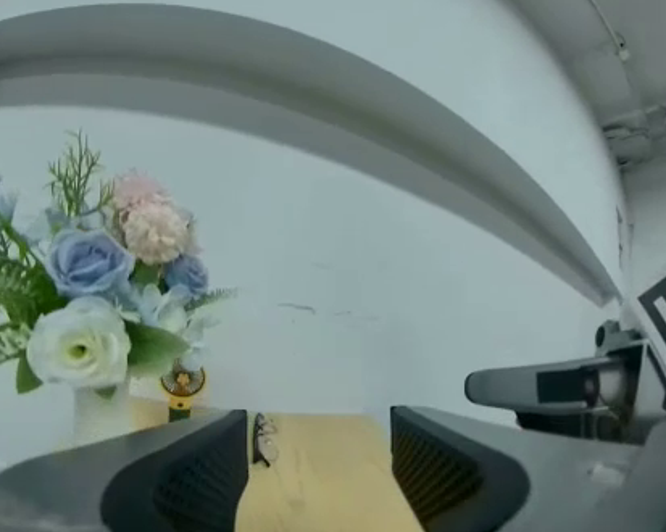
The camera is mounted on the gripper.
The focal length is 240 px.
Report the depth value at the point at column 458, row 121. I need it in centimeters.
48.9 centimetres.
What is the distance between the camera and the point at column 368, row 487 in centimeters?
28.8 centimetres.
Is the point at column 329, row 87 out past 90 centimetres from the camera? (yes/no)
No.
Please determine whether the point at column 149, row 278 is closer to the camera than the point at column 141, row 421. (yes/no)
Yes.
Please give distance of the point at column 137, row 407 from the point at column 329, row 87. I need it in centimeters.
75.3 centimetres.
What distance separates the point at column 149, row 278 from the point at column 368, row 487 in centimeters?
40.8 centimetres.
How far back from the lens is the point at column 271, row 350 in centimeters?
46.3 centimetres.
